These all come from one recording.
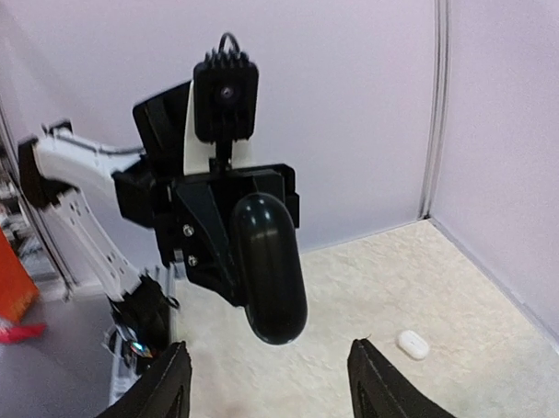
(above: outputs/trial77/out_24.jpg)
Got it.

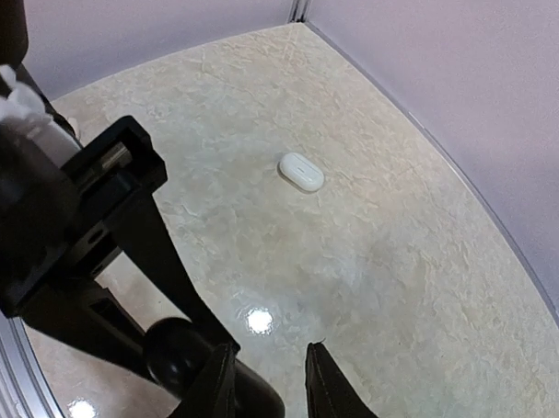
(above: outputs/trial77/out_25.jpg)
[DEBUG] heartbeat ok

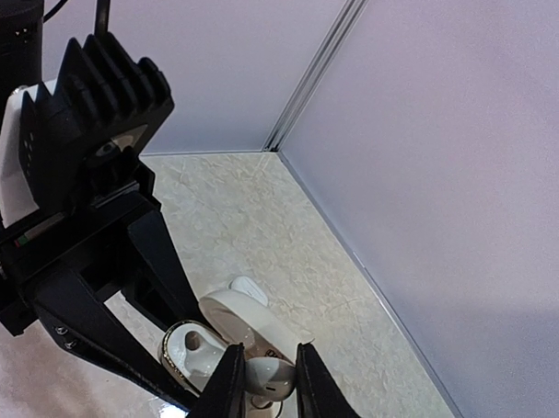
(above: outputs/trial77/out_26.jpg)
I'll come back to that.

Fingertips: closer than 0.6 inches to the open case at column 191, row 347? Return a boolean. False
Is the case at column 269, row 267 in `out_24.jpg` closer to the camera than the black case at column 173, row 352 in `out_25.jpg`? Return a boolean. False
